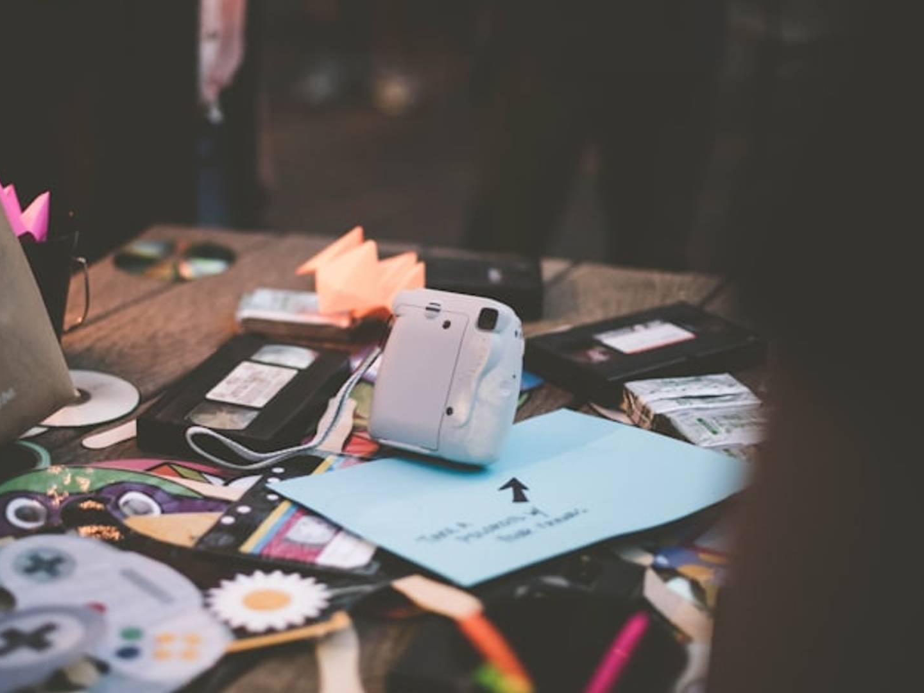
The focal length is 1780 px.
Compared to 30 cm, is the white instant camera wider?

no

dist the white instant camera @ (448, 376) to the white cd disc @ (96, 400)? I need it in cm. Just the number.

28

